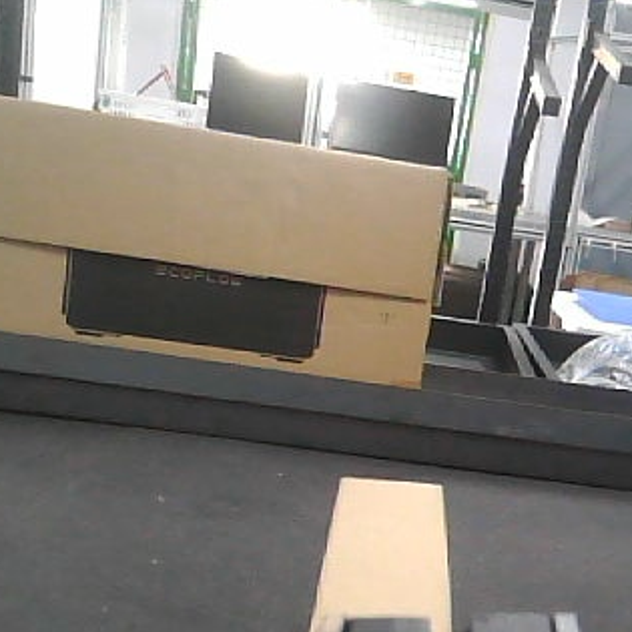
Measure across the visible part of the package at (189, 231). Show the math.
Actual size ≈ 21.9 cm
Edges: (172, 352), (204, 130)
Size in pixels = √((204 − 172)² + (352 − 130)²) = 224 px
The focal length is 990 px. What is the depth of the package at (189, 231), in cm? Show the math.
Distance = focal length × actual size ÷ size in pixels = 990 × 21.9 ÷ 224 = 96.8 cm
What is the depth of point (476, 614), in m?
0.71
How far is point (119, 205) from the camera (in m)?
0.95
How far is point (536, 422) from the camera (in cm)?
100.5
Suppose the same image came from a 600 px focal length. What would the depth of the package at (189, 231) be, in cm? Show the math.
Distance = focal length × actual size ÷ size in pixels = 600 × 21.9 ÷ 224 = 58.7 cm
